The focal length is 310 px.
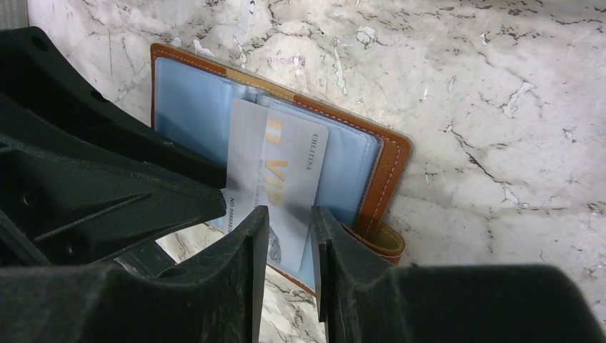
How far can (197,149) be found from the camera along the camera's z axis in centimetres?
18.5

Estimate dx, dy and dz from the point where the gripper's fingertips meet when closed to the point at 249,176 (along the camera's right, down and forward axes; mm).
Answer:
(-23, -17, 16)

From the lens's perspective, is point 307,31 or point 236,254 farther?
point 307,31

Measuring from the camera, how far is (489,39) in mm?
102

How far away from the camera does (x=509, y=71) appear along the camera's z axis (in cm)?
10.1

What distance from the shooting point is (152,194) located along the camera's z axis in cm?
14.3

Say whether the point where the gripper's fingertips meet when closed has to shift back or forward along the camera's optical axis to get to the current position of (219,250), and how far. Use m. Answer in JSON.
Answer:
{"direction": "back", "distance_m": 0.059}

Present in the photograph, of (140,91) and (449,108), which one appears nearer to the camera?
(449,108)

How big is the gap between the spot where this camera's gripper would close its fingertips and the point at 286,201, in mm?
10

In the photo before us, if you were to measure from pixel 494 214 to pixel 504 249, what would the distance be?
1.4cm

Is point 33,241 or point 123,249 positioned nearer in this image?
point 33,241

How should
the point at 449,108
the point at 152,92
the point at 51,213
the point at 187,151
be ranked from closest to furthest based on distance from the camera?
the point at 449,108 < the point at 51,213 < the point at 187,151 < the point at 152,92

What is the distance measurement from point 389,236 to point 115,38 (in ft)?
0.738

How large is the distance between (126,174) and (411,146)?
12.3cm

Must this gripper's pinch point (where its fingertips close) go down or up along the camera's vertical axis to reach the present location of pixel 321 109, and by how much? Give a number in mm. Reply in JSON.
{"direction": "up", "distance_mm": 47}

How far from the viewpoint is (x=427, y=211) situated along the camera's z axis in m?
0.129

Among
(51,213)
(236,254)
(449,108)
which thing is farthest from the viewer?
(51,213)

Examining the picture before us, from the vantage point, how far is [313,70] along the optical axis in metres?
0.140

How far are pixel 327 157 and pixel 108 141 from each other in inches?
4.42

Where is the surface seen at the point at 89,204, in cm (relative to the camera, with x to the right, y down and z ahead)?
(-9.7, 1.4, 13.8)

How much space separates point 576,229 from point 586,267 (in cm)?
1.4

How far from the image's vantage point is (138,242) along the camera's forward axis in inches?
5.98

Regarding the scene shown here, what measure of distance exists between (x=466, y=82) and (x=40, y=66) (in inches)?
7.12

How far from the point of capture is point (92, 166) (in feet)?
0.423

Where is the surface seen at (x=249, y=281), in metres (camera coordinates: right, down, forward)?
(-0.017, 0.032, 0.093)

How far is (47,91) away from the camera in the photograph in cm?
14.4

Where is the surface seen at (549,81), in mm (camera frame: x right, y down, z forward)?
(77, -29, 96)
